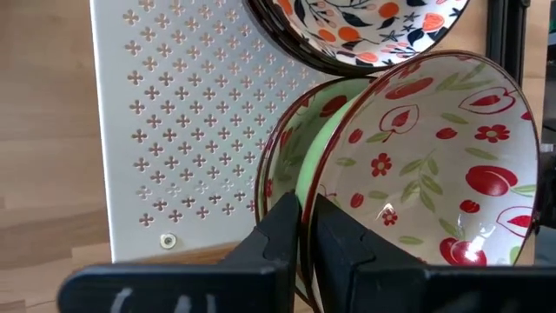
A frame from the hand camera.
| range to the top green-sided mini bowl at pixel (435, 165) | 6.1 in. |
| range to pixel (488, 29) | 19.7 in. |
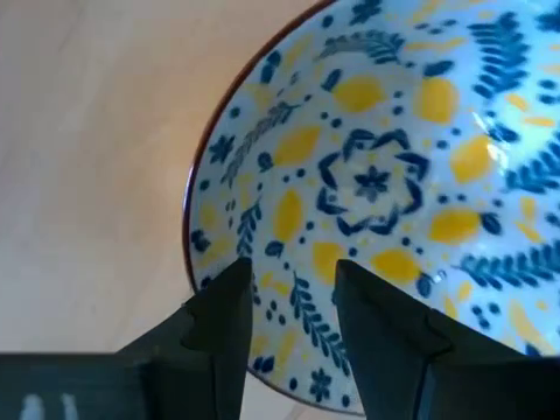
| range to the yellow-and-blue mini bowl at pixel (417, 200) | 5.8 in. |
| range to pixel (18, 281) | 4.8 in. |
